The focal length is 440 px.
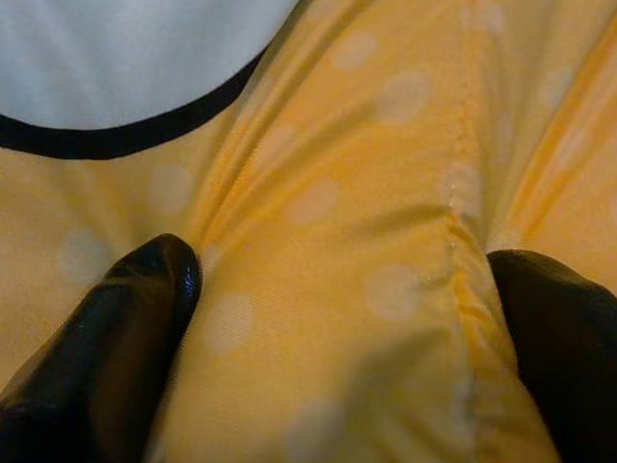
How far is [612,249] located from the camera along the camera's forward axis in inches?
3.82

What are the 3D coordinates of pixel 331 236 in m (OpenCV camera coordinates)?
(0.004, 0.001, 0.085)

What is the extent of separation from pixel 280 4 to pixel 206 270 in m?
0.06

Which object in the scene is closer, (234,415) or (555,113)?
(234,415)

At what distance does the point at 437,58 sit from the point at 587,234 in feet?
0.17

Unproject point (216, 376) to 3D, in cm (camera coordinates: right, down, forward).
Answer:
(-1.5, 2.4, 7.2)

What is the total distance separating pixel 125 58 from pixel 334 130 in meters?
0.04

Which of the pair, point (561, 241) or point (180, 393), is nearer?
point (180, 393)

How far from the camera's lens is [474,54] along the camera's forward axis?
91mm

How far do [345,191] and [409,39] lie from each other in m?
0.04

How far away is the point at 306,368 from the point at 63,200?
0.193 ft

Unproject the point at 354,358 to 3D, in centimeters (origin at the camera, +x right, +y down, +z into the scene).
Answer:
(0.7, 2.1, 7.2)

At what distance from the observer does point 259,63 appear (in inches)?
3.82

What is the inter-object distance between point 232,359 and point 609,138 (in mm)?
99

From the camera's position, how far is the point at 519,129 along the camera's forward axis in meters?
0.10

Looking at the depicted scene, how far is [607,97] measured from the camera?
4.03 inches

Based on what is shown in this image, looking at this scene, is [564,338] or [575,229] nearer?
[564,338]

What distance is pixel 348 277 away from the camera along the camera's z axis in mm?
80

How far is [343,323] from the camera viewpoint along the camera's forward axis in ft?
0.25

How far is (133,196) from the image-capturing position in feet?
0.31

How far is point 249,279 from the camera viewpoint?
3.25 inches
